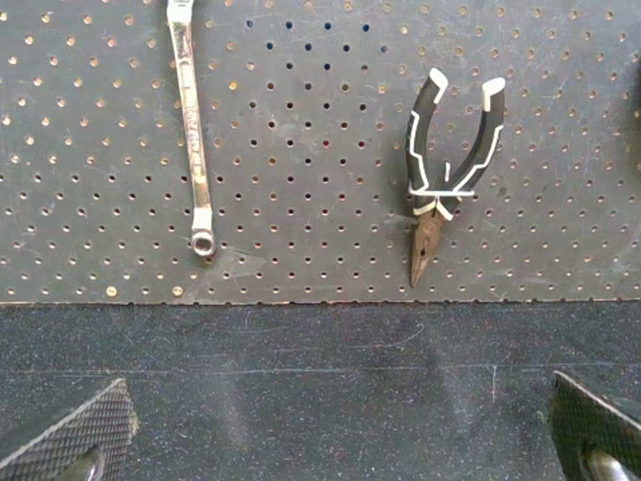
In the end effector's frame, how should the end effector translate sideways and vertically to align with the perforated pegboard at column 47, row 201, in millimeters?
The gripper should go 223 millimeters to the left and 41 millimeters down.

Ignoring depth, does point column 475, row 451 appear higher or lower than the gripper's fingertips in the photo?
In the photo, point column 475, row 451 appears lower than the gripper's fingertips.

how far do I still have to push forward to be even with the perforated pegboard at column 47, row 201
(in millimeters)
213 millimeters from the fingertips.

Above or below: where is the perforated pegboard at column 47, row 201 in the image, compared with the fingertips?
In the image, the perforated pegboard at column 47, row 201 is above the fingertips.

